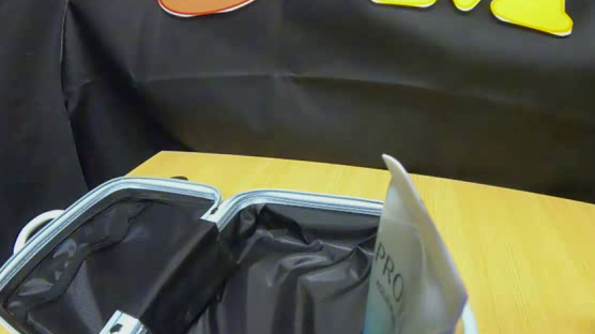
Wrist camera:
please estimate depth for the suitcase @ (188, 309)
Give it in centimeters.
approx. 27.9cm

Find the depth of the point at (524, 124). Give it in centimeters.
approx. 50.1cm

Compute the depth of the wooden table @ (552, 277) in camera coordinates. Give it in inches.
approx. 12.6in

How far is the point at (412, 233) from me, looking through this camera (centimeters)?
approx. 8.5cm

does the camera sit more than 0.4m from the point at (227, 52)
yes

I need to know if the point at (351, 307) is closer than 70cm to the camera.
yes

